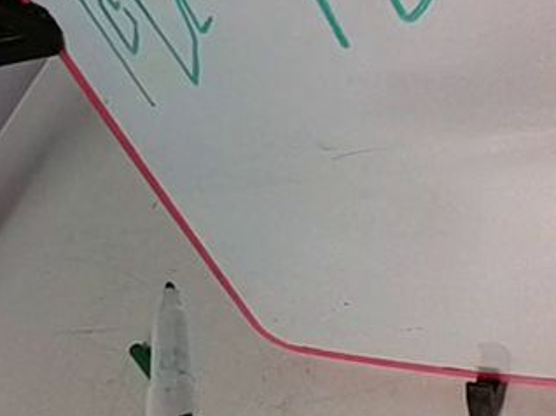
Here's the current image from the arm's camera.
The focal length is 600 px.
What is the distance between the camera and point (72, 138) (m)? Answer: Maybe 0.62 m.
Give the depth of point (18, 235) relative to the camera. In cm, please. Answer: 58 cm.
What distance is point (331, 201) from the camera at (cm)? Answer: It's 25 cm away.
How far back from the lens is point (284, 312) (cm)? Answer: Somewhere near 34 cm.
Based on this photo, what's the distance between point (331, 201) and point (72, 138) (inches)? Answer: Around 18 in.
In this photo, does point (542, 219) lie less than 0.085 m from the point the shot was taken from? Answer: No
